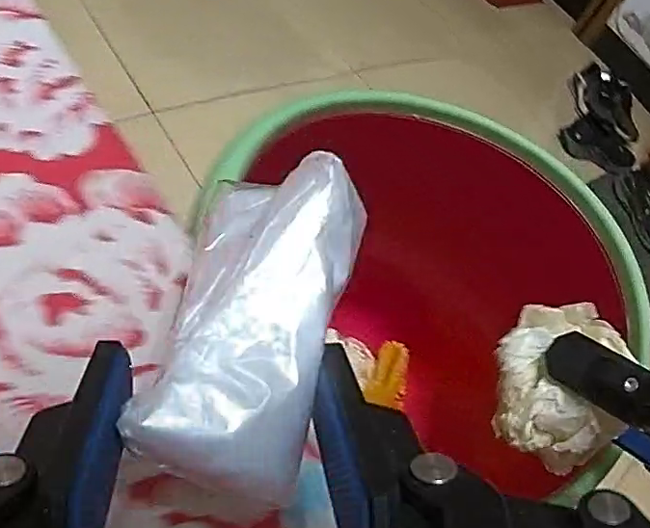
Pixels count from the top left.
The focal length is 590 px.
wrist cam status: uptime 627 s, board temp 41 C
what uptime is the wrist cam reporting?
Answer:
627 s
Along the optical axis, what's the offset from the crumpled paper ball near <529, 399> to point <488, 369>? (Unit: cm) Number only.
Answer:
22.4
Depth to point <526, 115>, please. (Unit: cm) Number only.
Answer:
149.2
Where along the depth axis is point <648, 414>, counting from the camera? (Unit: cm) Number only.
Answer:
16.4
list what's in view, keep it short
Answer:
plastic bag, red bin with green rim, crumpled white wads, yellow item, black shoes, floral cloth, gripper jaws
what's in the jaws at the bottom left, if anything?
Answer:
A shiny, see-through plastic bag is between the jaws.
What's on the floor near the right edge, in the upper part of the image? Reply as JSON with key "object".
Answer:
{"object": "black shoes"}
Determine whether the red bin near <636, 288> is positioned farther from the camera than point <454, 160>. Reply YES or NO.
Answer:
NO.
